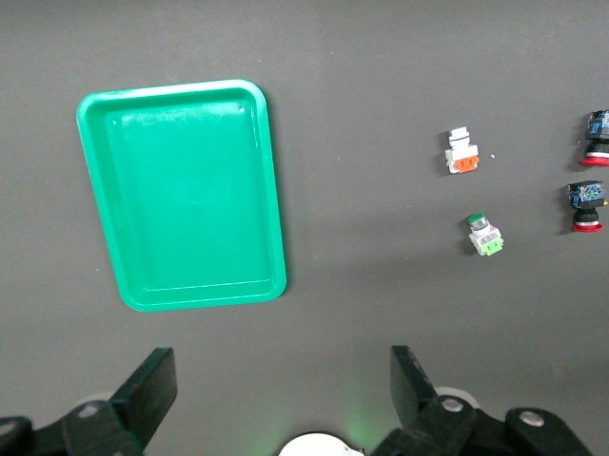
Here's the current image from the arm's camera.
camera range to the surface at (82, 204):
22.4 in.
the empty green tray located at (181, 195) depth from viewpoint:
22.2 in.
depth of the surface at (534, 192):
22.5 in.
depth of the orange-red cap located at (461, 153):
20.8 in.
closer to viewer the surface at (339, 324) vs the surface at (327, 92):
The surface at (327, 92).
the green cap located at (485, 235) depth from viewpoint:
22.2 in.
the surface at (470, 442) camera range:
3.8 in.
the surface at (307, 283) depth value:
24.0 in.
